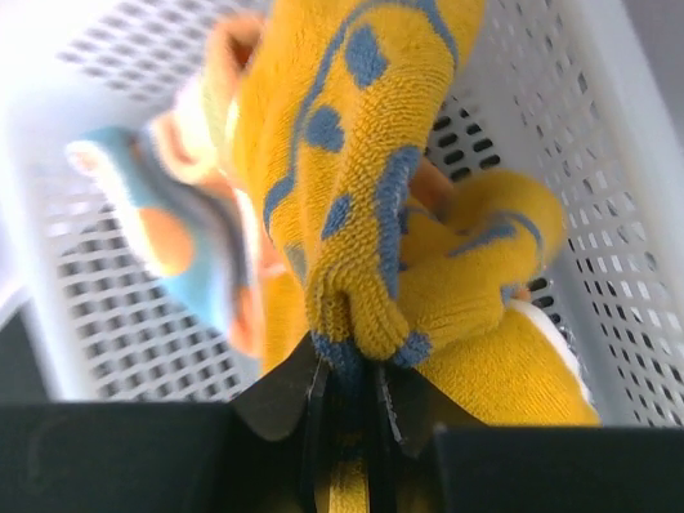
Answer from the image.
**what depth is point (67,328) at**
around 23.3 cm

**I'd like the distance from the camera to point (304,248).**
around 12.2 cm

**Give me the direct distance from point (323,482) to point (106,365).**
around 18.3 cm

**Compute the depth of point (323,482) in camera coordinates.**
around 9.1 cm

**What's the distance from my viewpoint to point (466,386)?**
around 11.8 cm

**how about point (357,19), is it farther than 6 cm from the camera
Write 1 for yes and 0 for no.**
1

